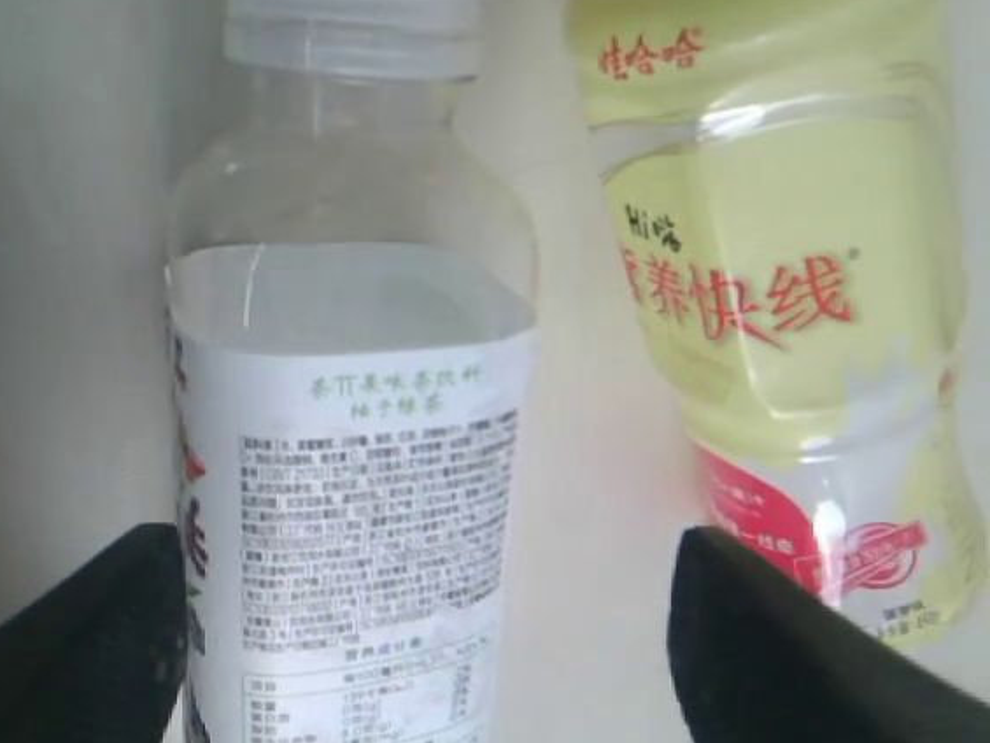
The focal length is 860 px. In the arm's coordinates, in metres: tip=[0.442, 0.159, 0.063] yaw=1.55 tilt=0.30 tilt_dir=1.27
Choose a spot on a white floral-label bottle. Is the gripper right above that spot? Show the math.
White floral-label bottle: pixel (351, 489)
Where the gripper would land: (386, 498)
Offset right in the picture ≈ -0.006 m
Offset up in the picture ≈ 0.002 m
Picture right, in the arm's axes = (cos(yaw), sin(yaw)) = (cos(1.55), sin(1.55)) = (0.021, 1.000)
Picture up, in the arm's axes = (-sin(yaw), cos(yaw)) = (-1.000, 0.021)
Move = offset right * picture right + offset up * picture up = -0.006 * (0.021, 1.000) + 0.002 * (-1.000, 0.021) = (-0.002, -0.006) m
Goal = tip + move = (0.442, 0.159) + (-0.002, -0.006) = (0.440, 0.153) m
Length of the move = sqrt((-0.002)^2 + (-0.006)^2) = 0.006 m
Lined up (within 0.02 m)? 0.006 < 0.02, so yes
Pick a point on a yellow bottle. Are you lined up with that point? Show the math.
Yellow bottle: pixel (780, 312)
Where the gripper would land: (386, 498)
Offset right in the picture ≈ 0.077 m
Offset up in the picture ≈ 0.021 m
Picture right, in the arm's axes = (cos(yaw), sin(yaw)) = (cos(1.55), sin(1.55)) = (0.021, 1.000)
Picture up, in the arm's axes = (-sin(yaw), cos(yaw)) = (-1.000, 0.021)
Move = offset right * picture right + offset up * picture up = 0.077 * (0.021, 1.000) + 0.021 * (-1.000, 0.021) = (-0.019, 0.077) m
Goal = tip + move = (0.442, 0.159) + (-0.019, 0.077) = (0.423, 0.236) m
Length of the move = sqrt((-0.019)^2 + 0.077^2) = 0.079 m
Lined up (within 0.02 m)? 0.079 >= 0.02, so no
